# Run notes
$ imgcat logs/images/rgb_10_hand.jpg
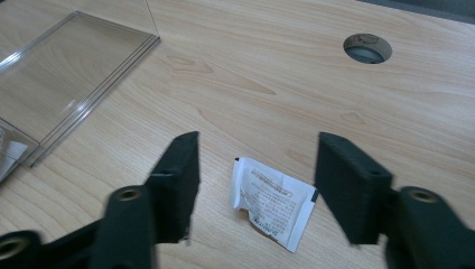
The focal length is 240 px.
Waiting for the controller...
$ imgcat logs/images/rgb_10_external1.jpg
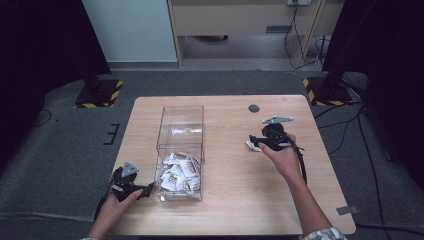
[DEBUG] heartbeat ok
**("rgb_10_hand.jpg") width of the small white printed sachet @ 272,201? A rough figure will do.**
58mm

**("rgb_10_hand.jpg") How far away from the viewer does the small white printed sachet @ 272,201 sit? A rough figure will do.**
178mm

